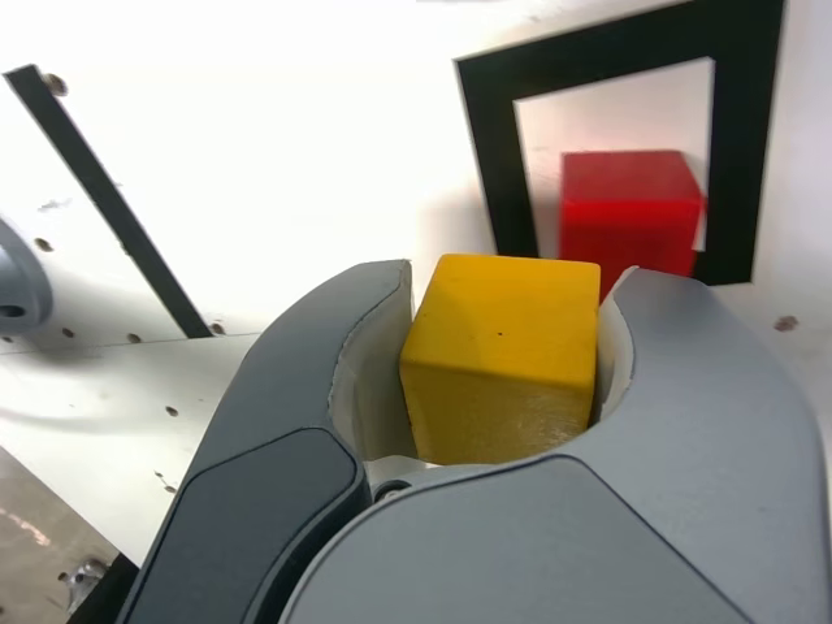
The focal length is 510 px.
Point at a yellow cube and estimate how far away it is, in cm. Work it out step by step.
Pixel: (498, 354)
Opposite edges: (401, 356), (594, 366)
Apparent size = sqrt((594 - 401)^2 + (366 - 356)^2) = 193 px
Physical size ≈ 3.9 cm
Distance from the camera = focal length * physical size / apparent size = 510 * 3.9 / 193 = 10.3 cm
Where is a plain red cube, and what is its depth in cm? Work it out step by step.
Pixel: (631, 204)
Opposite edges: (560, 224), (697, 224)
Apparent size = 697 - 560 = 137 px
Physical size ≈ 3.9 cm
Distance from the camera = focal length * physical size / apparent size = 510 * 3.9 / 137 = 14.5 cm
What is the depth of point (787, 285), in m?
0.197
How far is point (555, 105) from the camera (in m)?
0.176
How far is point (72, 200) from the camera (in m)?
0.252
